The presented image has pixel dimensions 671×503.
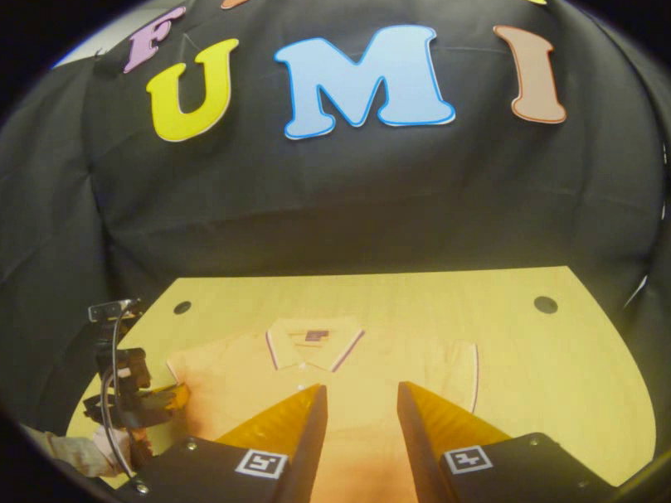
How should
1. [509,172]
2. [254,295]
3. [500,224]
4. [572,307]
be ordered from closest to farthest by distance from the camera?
[572,307] → [509,172] → [500,224] → [254,295]

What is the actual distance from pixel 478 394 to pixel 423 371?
0.089 metres

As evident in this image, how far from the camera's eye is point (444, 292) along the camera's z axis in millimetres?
485

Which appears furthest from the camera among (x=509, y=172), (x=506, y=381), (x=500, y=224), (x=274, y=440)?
(x=500, y=224)

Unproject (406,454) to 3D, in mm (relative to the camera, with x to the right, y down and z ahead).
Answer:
(73, 257, 207)

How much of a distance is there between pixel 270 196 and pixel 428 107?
0.394 metres

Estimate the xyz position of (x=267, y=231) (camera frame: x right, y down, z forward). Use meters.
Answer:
(-0.162, -0.055, 0.617)

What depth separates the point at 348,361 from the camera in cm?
36.3

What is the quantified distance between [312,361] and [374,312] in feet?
0.516

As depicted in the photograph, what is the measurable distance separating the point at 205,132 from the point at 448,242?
64.5 centimetres

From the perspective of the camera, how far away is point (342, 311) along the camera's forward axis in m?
0.483

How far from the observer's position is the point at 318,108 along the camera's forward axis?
0.470 m

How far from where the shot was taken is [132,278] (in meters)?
0.728

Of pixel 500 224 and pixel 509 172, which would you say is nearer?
pixel 509 172

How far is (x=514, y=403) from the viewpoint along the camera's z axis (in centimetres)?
23.1

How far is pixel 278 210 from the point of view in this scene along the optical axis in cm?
58.7

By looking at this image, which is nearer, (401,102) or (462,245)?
(401,102)

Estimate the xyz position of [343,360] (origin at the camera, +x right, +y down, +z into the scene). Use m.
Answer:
(0.010, 0.184, 0.366)

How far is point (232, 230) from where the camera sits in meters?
0.636

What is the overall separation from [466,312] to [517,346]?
0.396ft

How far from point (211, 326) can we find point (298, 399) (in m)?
0.443

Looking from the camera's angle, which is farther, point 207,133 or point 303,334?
point 207,133

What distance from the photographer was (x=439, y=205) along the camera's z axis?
50.6 cm
